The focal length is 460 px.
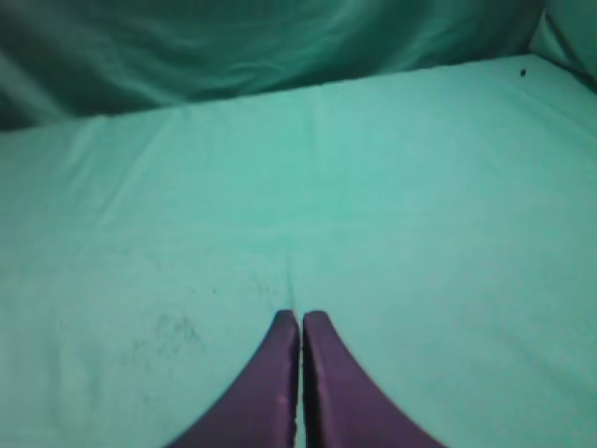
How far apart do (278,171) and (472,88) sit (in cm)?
27.8

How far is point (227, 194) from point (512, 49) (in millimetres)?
473

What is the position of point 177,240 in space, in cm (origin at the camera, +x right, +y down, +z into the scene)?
(-11.7, 3.1, 43.6)

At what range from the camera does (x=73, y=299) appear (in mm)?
395

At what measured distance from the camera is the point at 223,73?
0.734 meters

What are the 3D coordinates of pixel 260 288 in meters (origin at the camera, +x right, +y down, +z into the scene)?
(-0.031, 0.064, 0.361)

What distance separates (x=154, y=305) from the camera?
1.211 ft

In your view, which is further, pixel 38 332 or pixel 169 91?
pixel 169 91

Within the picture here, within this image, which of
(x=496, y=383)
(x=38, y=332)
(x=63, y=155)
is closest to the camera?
(x=496, y=383)

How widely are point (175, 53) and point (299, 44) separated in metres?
0.197

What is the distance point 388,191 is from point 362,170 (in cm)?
5.0

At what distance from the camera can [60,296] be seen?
402 millimetres

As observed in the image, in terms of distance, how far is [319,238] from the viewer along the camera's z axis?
1.308 ft

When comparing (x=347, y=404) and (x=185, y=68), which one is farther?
(x=185, y=68)

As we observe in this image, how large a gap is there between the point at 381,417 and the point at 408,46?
0.686m

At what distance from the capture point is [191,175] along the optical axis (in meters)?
0.536

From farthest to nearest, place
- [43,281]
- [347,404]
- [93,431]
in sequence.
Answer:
[43,281] > [93,431] > [347,404]

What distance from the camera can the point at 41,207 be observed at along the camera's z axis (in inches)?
21.38

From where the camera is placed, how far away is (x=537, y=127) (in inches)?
18.95

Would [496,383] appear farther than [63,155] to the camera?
No

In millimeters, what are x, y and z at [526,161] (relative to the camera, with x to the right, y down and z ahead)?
(214, -44, 437)

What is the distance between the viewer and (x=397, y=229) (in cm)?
38.9

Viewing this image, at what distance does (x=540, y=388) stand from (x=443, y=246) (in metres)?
0.128
